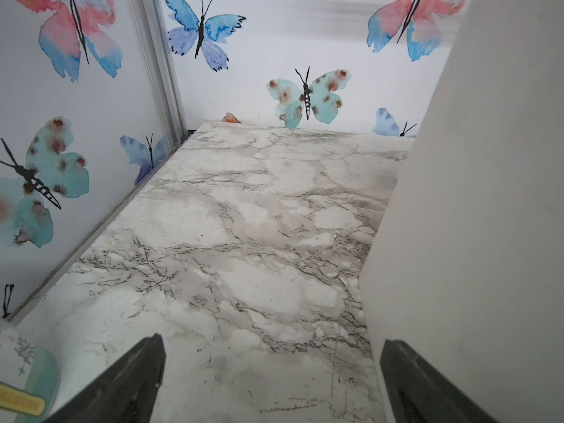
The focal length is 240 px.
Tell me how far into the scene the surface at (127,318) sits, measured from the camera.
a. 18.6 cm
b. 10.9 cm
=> a.
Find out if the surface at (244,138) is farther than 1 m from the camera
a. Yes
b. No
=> b.
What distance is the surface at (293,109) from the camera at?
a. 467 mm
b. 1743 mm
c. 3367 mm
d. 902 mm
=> a.
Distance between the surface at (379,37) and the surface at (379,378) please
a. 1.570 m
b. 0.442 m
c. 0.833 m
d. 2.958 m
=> b.
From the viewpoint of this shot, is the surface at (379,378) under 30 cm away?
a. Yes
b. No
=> a.
